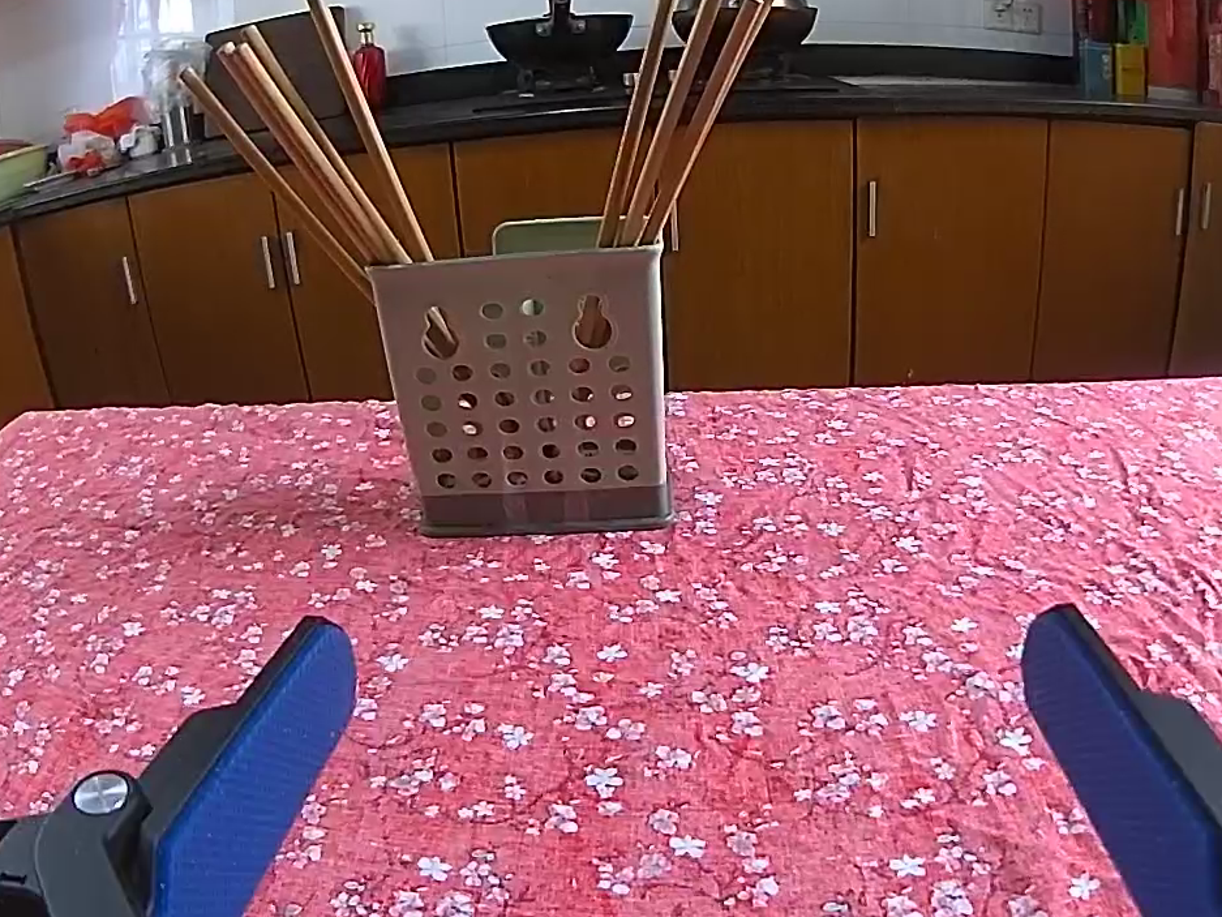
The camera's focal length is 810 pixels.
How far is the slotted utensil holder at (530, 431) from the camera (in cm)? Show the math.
Physical span ≈ 12.6 cm
Edge pixels: (394, 387), (662, 375)
Apparent span = √((662 - 394)² + (387 - 375)²) = 268 px
Distance = focal length · physical span / apparent span = 810 · 12.6 / 268 = 38.1 cm
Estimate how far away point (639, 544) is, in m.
0.382
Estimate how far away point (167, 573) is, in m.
0.350
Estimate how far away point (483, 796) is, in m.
0.241
